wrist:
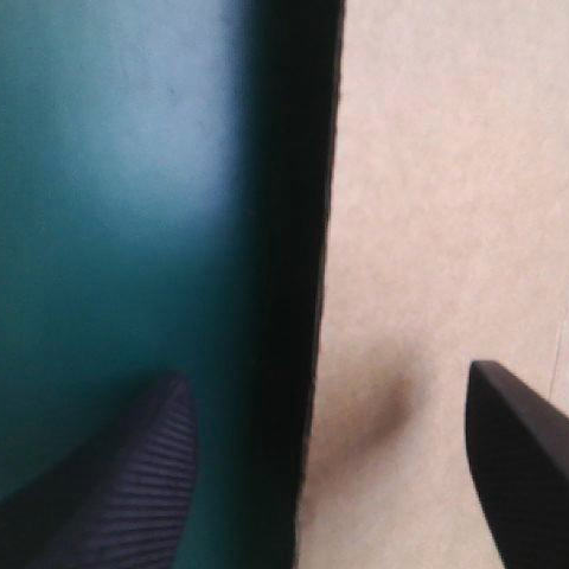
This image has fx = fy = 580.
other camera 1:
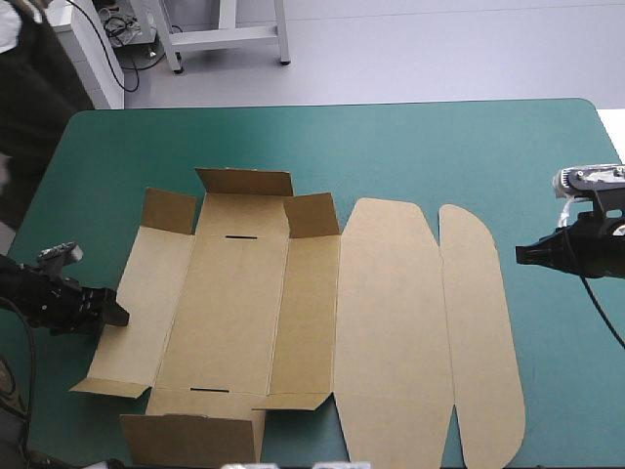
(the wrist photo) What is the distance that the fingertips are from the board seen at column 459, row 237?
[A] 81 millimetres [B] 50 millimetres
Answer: [B]
